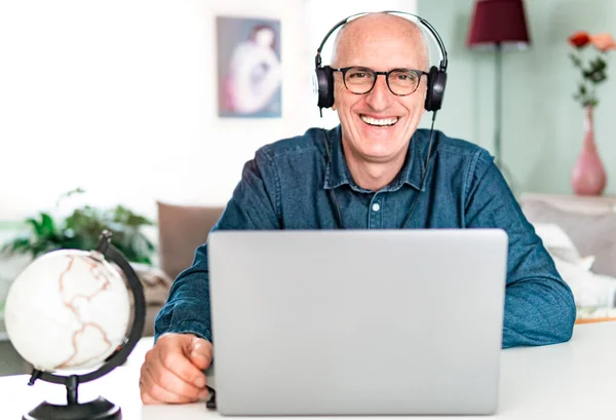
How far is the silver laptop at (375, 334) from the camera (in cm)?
88.2
